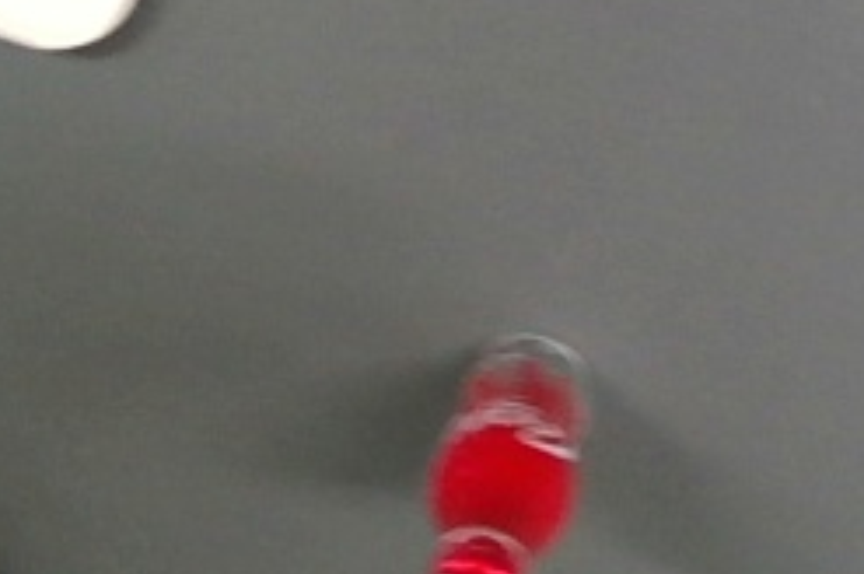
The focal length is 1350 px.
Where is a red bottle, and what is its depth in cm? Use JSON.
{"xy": [505, 467], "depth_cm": 47.7}
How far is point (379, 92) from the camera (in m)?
0.580
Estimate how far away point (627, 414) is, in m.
0.605
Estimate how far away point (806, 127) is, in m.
0.582
